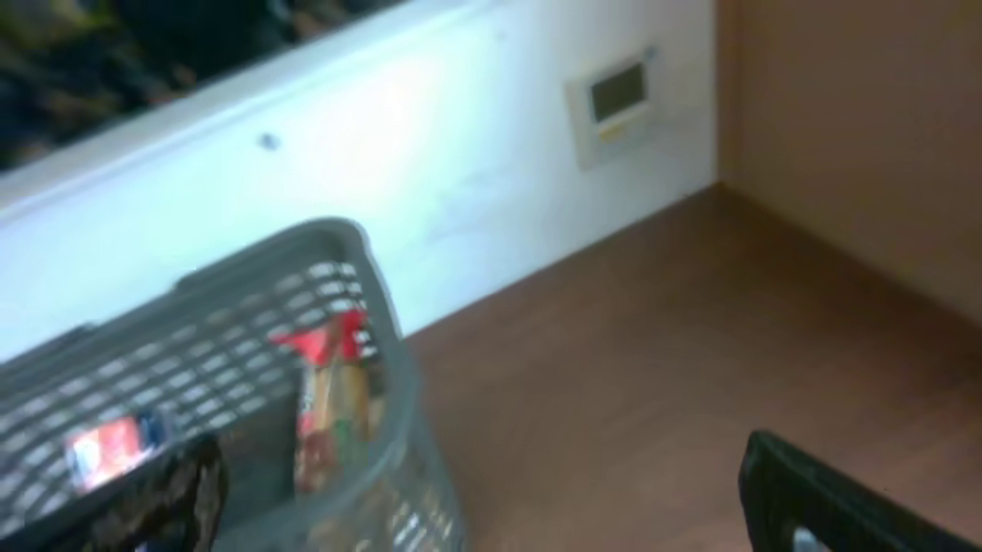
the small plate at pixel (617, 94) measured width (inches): 5.2
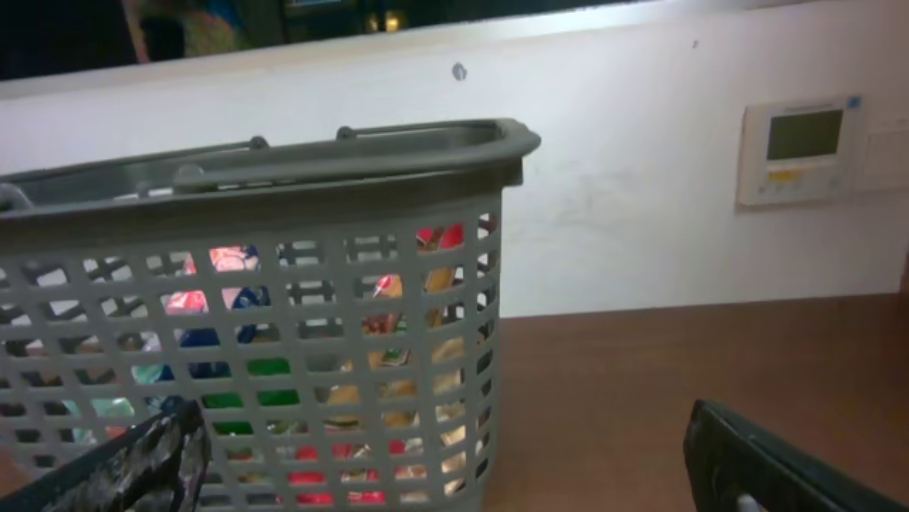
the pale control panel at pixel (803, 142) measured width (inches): 5.6
